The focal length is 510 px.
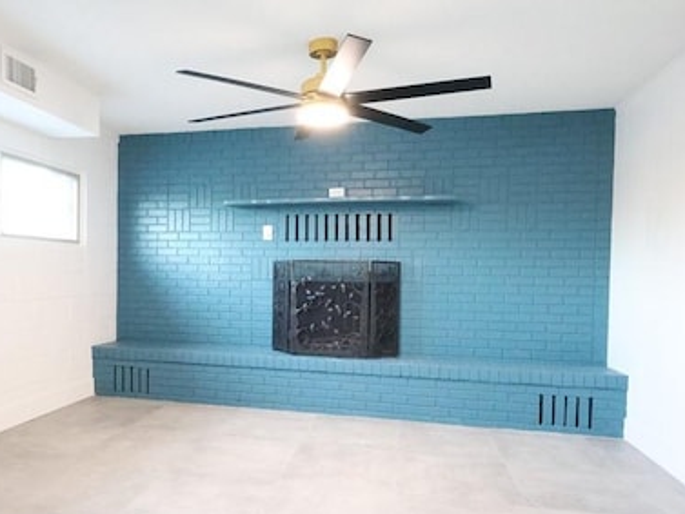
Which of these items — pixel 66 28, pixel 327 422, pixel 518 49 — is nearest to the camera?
pixel 66 28

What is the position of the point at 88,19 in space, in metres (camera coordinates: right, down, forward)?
(-1.43, -1.32, 2.77)

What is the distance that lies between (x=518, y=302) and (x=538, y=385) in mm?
838

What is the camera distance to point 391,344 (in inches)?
190

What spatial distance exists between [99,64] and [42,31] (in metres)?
0.53

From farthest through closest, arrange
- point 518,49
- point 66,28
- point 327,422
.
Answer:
point 327,422 > point 518,49 > point 66,28

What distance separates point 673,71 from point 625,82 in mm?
407

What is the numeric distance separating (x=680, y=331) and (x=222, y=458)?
9.96ft

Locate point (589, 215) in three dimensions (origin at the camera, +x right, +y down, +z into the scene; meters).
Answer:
(2.09, -0.34, 4.89)

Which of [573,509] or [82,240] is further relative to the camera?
[82,240]

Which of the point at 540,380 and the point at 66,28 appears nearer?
the point at 66,28

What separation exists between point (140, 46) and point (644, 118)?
3.66 meters

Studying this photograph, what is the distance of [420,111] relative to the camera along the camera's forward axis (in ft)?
15.7

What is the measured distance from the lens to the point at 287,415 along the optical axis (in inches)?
176

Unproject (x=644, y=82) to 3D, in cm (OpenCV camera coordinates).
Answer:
(217, -126, 426)

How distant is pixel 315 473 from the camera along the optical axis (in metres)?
3.19

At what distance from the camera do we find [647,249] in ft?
13.5

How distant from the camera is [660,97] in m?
4.03

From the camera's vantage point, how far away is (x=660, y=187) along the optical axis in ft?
13.0

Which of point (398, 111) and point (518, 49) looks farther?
point (398, 111)

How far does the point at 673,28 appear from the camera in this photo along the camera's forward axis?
333 centimetres

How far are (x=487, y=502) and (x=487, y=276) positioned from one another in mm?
2396

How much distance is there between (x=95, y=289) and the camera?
492cm
